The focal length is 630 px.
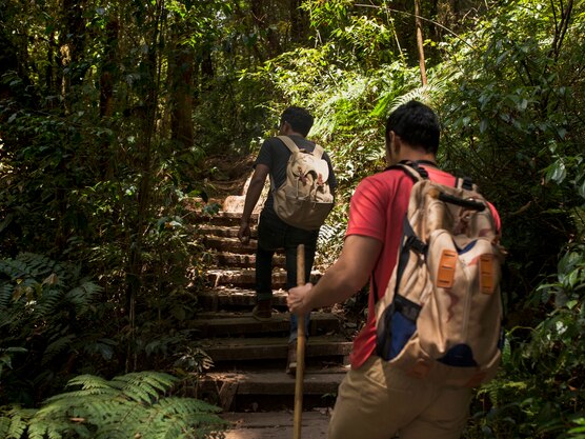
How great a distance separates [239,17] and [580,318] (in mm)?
12505

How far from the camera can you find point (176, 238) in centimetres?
609

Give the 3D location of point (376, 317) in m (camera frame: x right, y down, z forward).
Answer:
(0.32, 0.37, 2.39)

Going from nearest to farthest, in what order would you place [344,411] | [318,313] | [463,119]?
[344,411]
[463,119]
[318,313]

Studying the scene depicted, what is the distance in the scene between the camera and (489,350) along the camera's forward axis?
7.09 ft

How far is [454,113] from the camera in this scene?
5.26 metres

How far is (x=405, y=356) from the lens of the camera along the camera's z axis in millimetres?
2161

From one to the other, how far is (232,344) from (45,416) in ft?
11.5

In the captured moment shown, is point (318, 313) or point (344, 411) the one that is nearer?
point (344, 411)

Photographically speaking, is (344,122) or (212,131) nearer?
(344,122)

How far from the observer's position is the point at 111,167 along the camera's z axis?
19.0ft

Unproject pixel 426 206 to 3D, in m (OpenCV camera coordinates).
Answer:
(0.49, -0.05, 2.27)

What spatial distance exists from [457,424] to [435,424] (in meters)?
0.10

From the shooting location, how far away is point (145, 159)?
5635 mm

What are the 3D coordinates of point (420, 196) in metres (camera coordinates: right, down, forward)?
(0.47, -0.08, 2.29)

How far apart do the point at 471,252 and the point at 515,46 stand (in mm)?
3215

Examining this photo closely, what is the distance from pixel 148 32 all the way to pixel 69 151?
4.28 ft

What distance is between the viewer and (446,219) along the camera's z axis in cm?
228

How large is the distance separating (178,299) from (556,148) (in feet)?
14.0

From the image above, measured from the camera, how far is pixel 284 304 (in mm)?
7472

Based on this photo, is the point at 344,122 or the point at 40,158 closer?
the point at 40,158

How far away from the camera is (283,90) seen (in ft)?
38.9

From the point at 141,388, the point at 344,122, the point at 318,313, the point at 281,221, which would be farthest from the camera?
the point at 344,122
